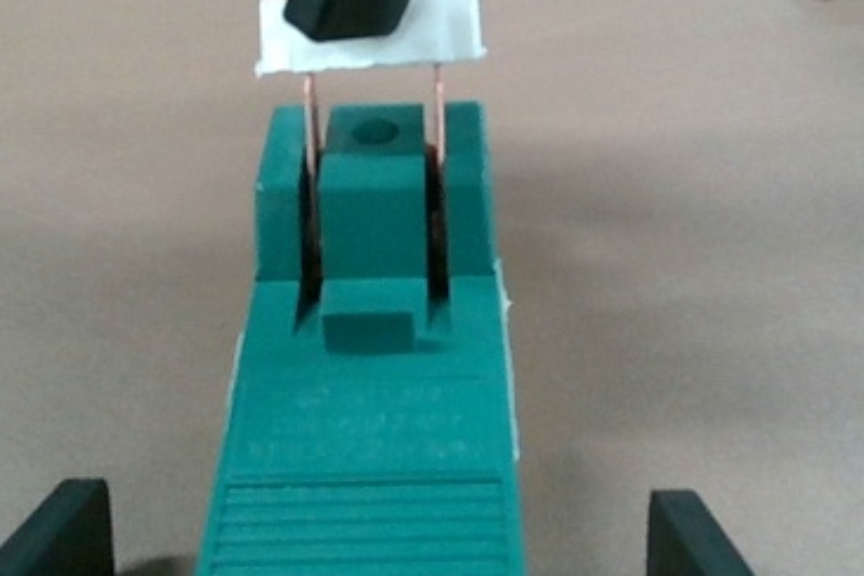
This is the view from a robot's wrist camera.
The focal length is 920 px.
**Question:** What would it take, sideways and vertically, for the arm to point at the white handle at x=371, y=50?
**Answer:** Left 0.001 metres, up 0.087 metres

